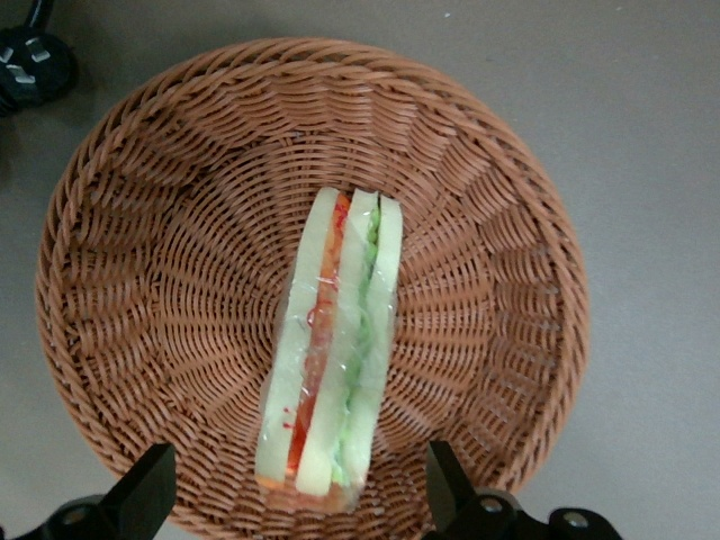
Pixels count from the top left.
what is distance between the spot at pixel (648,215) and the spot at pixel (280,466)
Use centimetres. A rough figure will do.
24 centimeters
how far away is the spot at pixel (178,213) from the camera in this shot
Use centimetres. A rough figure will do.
26 centimeters
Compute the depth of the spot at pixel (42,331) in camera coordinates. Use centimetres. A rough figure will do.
24 centimeters
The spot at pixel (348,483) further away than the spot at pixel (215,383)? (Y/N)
N
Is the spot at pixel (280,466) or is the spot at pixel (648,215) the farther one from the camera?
The spot at pixel (648,215)
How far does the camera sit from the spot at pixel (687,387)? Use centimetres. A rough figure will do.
28 centimeters
